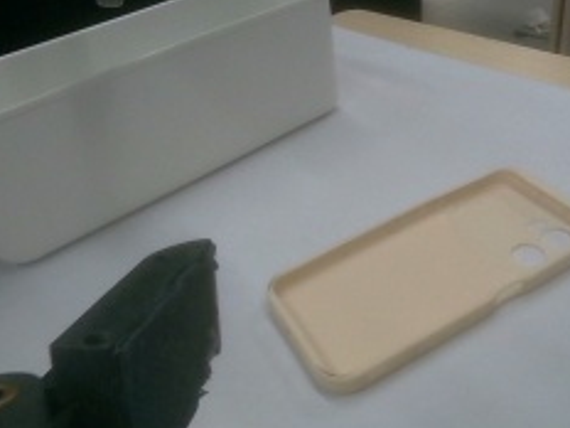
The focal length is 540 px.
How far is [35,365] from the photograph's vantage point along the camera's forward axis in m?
0.286

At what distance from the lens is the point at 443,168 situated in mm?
344

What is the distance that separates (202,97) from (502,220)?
204 mm

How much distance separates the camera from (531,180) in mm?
301

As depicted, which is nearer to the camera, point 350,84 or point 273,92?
point 273,92

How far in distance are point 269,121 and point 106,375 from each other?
0.342 m

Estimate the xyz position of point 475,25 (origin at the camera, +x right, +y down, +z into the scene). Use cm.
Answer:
(81.8, -80.9, 222.9)

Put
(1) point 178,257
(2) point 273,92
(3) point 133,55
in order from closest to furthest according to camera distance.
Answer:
1. (1) point 178,257
2. (2) point 273,92
3. (3) point 133,55

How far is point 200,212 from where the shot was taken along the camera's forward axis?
1.186 feet

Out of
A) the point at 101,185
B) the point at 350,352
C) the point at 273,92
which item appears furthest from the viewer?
the point at 273,92

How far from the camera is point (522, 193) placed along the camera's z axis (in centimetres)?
30.4

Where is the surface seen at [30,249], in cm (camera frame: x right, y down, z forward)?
(-15.2, 2.2, 34.7)

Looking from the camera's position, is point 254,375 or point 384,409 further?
point 254,375

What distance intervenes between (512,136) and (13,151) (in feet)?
1.011

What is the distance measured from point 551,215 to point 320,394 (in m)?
0.165

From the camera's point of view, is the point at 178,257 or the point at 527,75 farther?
the point at 527,75

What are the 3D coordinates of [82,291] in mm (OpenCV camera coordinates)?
(-115, 45, 325)

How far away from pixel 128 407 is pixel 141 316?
0.012 meters

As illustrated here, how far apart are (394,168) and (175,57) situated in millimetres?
153

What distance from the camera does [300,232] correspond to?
32.3cm

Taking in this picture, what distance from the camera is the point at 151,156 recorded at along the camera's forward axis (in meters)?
0.359

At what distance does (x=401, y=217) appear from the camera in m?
0.302

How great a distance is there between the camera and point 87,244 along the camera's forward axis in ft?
1.181
